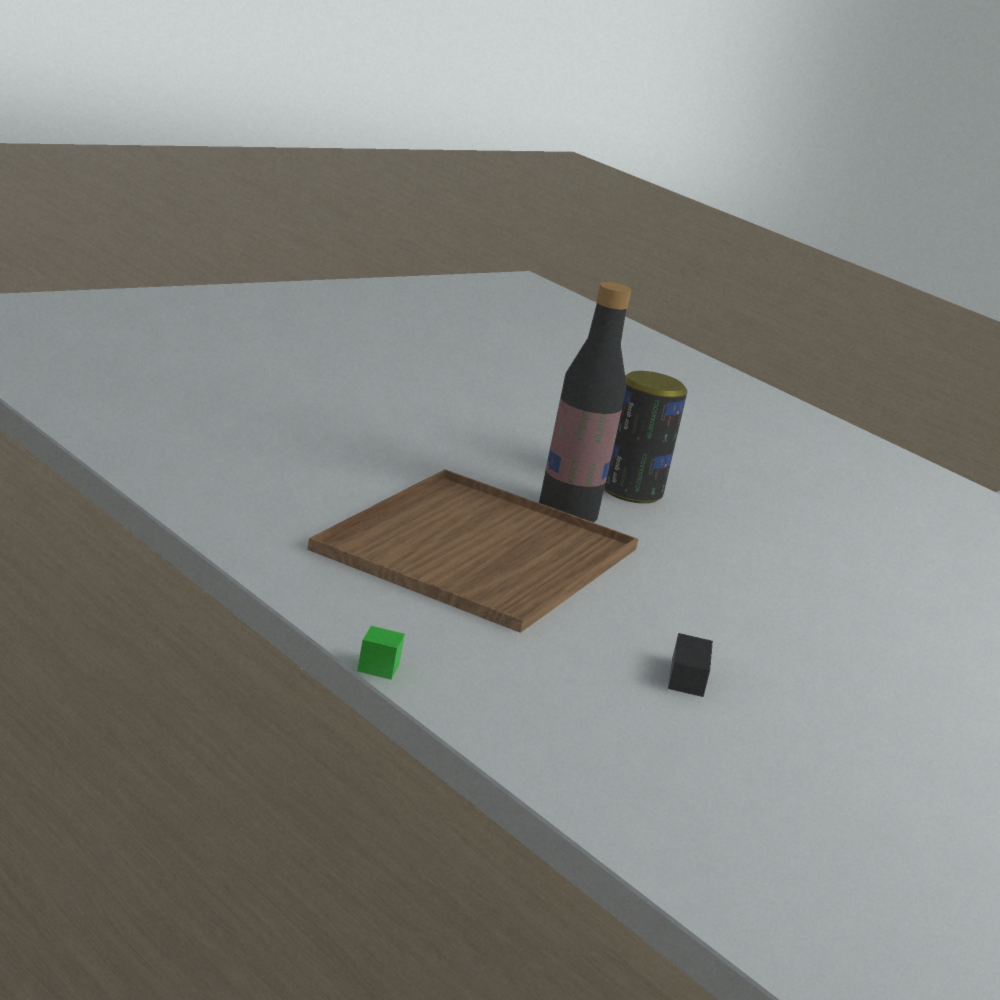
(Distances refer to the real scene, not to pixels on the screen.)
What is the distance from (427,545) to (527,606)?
13.1 cm

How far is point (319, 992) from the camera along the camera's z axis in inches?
91.43

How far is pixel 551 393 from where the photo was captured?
215.1 cm

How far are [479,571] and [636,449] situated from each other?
28.6cm

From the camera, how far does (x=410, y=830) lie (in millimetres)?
2708

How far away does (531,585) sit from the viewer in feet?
5.335

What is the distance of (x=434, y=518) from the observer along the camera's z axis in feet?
5.668

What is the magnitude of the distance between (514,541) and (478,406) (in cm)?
37.8

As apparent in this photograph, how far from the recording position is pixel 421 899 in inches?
100.41

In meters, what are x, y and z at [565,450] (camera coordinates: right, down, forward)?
(0.063, -0.047, 1.764)

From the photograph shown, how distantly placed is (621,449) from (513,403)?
267mm

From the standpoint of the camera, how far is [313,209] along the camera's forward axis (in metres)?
6.088

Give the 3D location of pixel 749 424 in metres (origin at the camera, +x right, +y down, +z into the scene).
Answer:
(0.294, -0.089, 2.179)

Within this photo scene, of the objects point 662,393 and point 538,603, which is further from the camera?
point 662,393

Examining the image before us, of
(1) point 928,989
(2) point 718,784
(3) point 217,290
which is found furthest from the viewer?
(3) point 217,290

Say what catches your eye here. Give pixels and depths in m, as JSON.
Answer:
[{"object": "tray", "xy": [476, 548], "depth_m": 1.680}, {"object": "bottle", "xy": [589, 412], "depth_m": 1.744}]

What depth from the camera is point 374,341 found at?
221.2cm

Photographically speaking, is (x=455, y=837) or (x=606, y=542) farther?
(x=455, y=837)
